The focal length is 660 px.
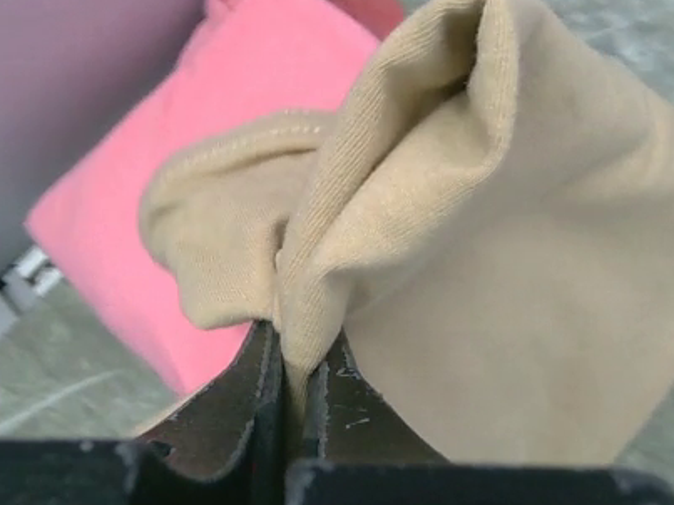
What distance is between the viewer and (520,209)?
16.1cm

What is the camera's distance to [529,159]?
0.494ft

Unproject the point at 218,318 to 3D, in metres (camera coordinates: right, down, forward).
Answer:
(-0.025, 0.014, 0.140)

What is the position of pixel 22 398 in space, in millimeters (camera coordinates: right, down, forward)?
(-183, 85, 378)

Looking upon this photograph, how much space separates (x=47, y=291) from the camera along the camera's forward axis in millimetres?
389

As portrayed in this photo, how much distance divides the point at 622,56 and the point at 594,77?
0.244 meters

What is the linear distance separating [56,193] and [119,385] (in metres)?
0.113

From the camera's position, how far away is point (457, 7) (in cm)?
11.3

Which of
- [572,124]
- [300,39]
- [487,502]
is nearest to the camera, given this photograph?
[487,502]

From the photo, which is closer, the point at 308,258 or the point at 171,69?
the point at 308,258

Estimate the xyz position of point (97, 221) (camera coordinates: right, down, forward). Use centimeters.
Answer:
(-12.3, -1.6, 33.6)

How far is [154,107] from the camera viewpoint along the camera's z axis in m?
0.350

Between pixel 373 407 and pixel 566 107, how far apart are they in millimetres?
90

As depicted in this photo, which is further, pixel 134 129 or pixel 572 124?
pixel 134 129

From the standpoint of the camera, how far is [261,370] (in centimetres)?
10.7

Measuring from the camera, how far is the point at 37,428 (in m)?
0.373

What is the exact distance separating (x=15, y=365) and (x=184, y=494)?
0.387 metres

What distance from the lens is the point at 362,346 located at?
147 mm

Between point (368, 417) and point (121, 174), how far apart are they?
0.285 metres

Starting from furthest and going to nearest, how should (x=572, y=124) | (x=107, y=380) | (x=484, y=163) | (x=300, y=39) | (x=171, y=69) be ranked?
(x=171, y=69)
(x=107, y=380)
(x=300, y=39)
(x=572, y=124)
(x=484, y=163)

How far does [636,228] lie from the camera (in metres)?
0.181

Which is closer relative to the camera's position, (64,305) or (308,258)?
(308,258)

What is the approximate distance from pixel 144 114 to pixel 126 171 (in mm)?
34
